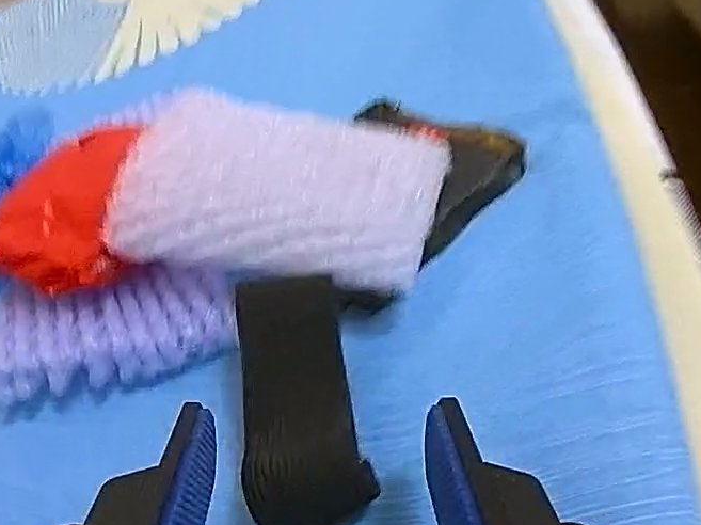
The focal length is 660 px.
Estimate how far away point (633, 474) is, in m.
0.12
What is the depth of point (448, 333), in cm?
16.9
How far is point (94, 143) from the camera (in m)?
0.20
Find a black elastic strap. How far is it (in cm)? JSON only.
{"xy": [308, 479], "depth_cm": 13.1}
